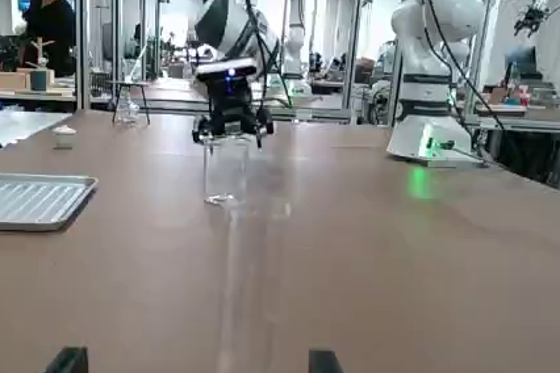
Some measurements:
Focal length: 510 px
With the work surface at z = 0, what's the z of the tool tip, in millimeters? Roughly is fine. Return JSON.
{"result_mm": 127}
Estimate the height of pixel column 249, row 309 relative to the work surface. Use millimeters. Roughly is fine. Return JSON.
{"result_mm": 149}
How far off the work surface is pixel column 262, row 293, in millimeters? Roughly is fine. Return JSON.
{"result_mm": 154}
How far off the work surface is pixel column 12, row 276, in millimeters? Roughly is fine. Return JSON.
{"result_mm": 0}
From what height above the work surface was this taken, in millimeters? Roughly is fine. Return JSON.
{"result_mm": 218}
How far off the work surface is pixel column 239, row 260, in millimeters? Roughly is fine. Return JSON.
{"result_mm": 164}
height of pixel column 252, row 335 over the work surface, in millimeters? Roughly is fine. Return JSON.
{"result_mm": 140}
